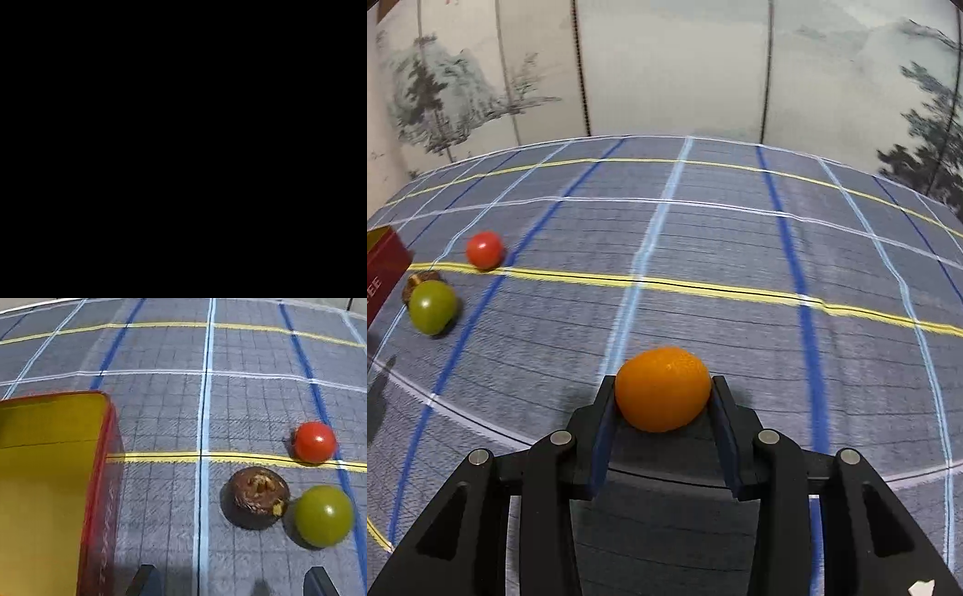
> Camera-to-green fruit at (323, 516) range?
approximately 151 mm
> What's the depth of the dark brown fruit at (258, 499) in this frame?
approximately 169 mm
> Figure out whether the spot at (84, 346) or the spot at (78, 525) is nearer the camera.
the spot at (78, 525)
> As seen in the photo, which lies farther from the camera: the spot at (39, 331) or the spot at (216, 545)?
the spot at (39, 331)
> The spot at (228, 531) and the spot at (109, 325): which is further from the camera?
the spot at (109, 325)
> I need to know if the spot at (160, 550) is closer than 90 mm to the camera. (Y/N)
N
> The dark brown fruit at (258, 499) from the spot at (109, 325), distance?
approximately 315 mm
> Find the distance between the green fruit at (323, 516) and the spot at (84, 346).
approximately 311 mm
